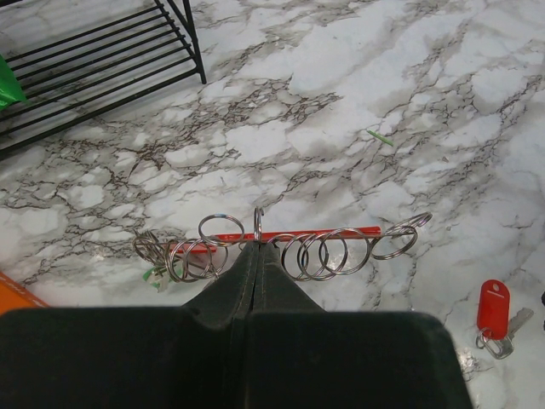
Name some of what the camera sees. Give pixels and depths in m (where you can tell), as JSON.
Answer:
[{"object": "white marble-patterned tabletop", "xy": [358, 85], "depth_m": 0.347}, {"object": "rings", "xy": [174, 262]}]

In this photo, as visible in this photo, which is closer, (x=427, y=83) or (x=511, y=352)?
(x=511, y=352)

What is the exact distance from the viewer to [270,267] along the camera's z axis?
0.370ft

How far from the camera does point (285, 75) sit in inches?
13.70

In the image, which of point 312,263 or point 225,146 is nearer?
point 312,263

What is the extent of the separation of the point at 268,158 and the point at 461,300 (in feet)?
0.67

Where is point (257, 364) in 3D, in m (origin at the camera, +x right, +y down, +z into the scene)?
(-0.002, 0.014, 0.031)

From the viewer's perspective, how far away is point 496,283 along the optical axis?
0.28 meters

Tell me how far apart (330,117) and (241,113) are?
0.291 ft

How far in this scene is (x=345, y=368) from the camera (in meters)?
0.03

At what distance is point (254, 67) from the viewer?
0.35 metres

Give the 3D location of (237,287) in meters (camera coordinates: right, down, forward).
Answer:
(-0.011, 0.022, 0.094)

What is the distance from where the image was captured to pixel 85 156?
305 mm

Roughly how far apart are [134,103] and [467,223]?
334mm

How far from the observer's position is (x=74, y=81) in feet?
1.09

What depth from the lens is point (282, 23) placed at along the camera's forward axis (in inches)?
14.77

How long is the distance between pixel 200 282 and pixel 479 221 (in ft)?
0.82

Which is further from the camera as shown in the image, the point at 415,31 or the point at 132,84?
the point at 415,31
